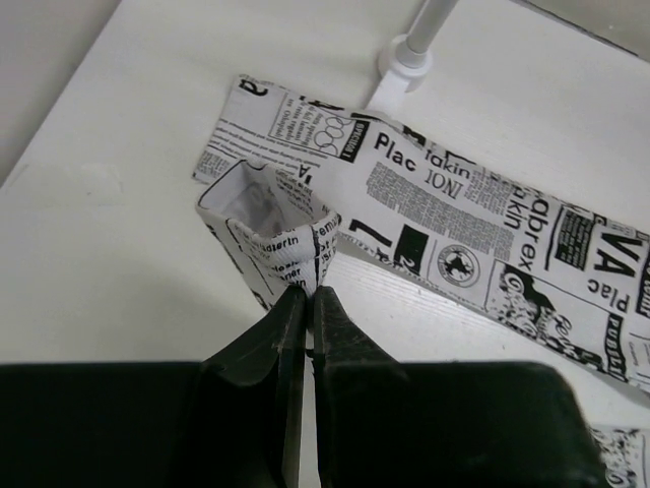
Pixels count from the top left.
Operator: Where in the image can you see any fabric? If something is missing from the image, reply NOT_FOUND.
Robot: x=309, y=288
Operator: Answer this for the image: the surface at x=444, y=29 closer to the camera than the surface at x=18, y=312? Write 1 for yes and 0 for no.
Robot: 0
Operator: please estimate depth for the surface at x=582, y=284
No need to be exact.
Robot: Approx. 442 millimeters.
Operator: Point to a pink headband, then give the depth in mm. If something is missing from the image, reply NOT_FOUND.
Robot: NOT_FOUND
